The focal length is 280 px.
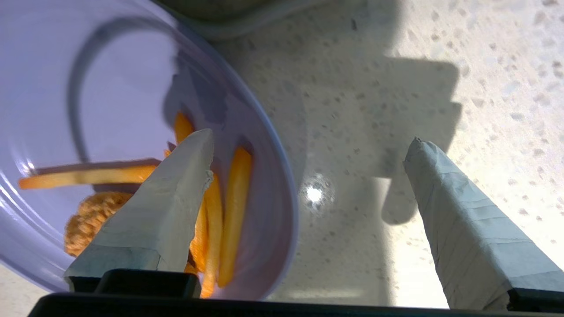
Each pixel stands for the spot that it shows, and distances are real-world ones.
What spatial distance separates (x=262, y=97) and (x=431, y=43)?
0.221 ft

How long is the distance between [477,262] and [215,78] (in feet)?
0.361

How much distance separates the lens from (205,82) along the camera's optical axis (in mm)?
120

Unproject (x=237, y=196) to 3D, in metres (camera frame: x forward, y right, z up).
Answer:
(0.141, -0.023, -0.018)

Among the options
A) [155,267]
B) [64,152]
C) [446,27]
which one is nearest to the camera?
[155,267]

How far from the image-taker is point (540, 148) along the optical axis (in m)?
0.116

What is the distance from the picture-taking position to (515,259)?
0.231ft

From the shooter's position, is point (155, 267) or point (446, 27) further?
point (446, 27)

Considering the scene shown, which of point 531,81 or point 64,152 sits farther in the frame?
point 64,152

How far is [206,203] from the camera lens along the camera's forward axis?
0.479ft

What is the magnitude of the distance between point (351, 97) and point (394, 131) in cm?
2.4

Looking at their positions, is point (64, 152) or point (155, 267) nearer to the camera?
point (155, 267)

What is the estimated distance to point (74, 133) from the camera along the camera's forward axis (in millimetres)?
142

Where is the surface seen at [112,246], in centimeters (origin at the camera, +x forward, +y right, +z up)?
(7.0, -4.3, -2.2)

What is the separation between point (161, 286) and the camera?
0.197 ft

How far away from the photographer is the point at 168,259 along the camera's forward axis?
0.077 m

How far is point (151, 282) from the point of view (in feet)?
0.199

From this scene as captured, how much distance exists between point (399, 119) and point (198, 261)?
0.438 feet

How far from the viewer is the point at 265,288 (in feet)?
0.513

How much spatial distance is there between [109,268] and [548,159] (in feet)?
0.533

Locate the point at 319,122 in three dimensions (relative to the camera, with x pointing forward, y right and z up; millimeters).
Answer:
(124, 16, 16)

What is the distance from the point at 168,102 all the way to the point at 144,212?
64 mm

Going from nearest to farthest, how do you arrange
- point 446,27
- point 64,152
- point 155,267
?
point 155,267 < point 446,27 < point 64,152
